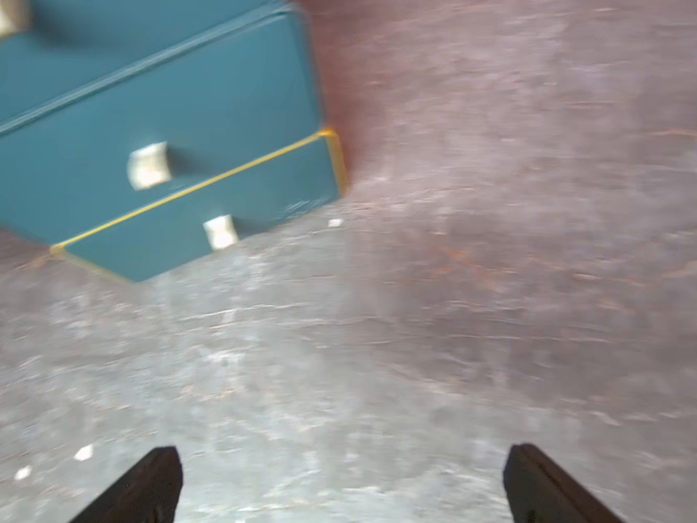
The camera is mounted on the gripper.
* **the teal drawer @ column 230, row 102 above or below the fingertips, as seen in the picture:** above
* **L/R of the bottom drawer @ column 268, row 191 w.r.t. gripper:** left
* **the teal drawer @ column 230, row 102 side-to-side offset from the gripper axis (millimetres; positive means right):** -54
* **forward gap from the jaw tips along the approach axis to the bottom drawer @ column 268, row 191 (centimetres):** 17.7
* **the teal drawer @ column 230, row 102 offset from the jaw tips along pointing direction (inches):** 4.9
